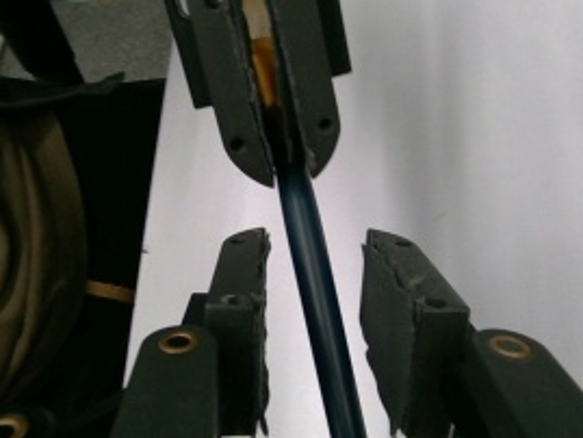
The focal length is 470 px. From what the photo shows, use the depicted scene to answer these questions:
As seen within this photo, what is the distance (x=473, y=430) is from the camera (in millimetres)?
66

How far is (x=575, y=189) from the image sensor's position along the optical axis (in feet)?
0.674

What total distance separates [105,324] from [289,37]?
298mm

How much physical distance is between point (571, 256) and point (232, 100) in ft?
0.542

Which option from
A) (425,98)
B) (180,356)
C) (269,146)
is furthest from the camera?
(425,98)

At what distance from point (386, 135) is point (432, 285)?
0.519 ft

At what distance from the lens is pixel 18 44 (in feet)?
1.493

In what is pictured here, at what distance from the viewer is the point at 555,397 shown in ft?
0.192

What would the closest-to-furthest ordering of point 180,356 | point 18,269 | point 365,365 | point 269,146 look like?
1. point 180,356
2. point 269,146
3. point 365,365
4. point 18,269

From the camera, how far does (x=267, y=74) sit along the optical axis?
10.1cm

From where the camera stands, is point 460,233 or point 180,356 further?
point 460,233

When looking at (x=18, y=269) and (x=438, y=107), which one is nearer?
(x=438, y=107)

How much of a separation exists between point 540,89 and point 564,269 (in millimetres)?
87

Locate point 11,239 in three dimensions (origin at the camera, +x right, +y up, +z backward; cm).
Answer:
(-18.6, -1.4, -30.3)

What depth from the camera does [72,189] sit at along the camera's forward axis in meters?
0.346

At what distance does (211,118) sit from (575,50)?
7.06 inches

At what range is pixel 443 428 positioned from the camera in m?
0.078

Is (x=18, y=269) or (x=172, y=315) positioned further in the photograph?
(x=18, y=269)

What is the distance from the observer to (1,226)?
0.298 meters

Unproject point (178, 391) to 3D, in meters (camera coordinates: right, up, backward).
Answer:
(-0.015, -0.023, -0.060)

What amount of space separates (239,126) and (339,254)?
122 mm

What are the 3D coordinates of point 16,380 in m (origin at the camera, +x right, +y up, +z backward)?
(-0.175, -0.103, -0.287)

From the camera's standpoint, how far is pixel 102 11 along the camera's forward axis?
3.546 feet
